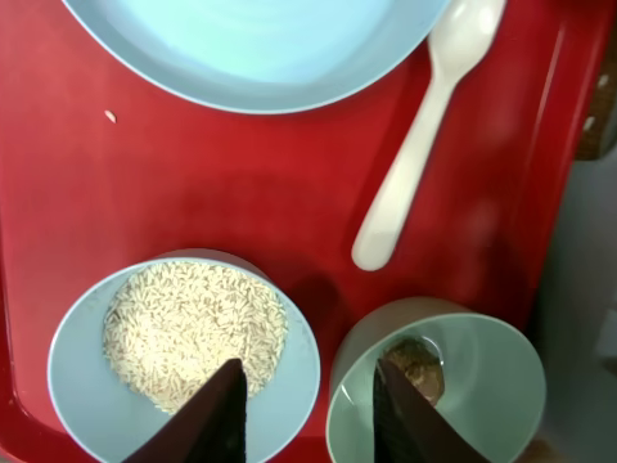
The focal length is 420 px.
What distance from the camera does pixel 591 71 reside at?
0.677 feet

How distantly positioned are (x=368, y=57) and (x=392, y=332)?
132 mm

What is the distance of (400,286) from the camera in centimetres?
23.8

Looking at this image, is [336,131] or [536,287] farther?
[536,287]

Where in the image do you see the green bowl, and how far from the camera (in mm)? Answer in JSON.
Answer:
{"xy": [480, 374], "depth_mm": 255}

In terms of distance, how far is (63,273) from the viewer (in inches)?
8.42

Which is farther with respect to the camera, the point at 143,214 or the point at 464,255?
the point at 464,255

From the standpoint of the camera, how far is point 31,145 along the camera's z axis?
19.5cm

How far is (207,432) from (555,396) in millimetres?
235

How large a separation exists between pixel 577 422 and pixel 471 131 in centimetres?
16.3

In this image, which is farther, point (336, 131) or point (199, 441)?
point (336, 131)

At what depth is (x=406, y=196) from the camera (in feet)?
0.696

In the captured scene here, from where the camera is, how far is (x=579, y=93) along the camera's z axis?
209 millimetres

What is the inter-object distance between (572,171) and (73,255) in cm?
26.8

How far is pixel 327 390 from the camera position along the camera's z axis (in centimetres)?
25.5

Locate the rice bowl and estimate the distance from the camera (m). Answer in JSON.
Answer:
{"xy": [185, 367], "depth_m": 0.224}

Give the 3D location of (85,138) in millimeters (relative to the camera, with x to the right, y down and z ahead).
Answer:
(-105, -44, 197)

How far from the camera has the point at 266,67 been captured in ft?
0.638

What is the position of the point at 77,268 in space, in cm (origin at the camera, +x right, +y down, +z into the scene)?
(-11.8, 1.9, 21.4)
